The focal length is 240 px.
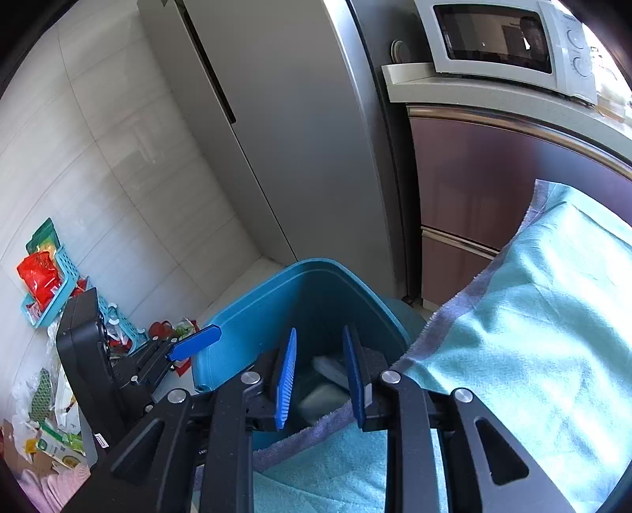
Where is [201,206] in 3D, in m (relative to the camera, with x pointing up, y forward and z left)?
(0.341, 1.104, 0.595)

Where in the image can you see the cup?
(322, 401)

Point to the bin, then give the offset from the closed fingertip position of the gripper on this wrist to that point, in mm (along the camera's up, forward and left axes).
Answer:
(253, 320), offset (-22, 161, 81)

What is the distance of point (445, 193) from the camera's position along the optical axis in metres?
0.479

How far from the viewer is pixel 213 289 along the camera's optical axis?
1.315 m

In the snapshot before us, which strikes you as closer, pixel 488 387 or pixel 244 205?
pixel 488 387

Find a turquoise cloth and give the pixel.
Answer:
[533,336]

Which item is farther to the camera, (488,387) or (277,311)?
(277,311)

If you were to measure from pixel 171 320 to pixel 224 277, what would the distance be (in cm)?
40.8

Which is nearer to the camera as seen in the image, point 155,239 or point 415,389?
point 415,389

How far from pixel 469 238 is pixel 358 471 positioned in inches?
23.00

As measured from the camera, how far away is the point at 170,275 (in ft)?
3.609

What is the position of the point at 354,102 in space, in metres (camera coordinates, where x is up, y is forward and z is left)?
(0.321, 0.371, -0.068)

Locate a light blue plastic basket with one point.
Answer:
(58,302)

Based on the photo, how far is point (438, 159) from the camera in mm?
431

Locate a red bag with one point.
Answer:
(38, 272)

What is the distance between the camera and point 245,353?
0.990 feet

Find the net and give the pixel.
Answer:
(330, 369)

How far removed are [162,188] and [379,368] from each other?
121.2 cm

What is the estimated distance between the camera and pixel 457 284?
0.630m

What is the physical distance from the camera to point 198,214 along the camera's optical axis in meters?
1.111

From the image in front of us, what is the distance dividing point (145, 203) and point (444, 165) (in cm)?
117.0

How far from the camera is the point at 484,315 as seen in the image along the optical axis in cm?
12.1
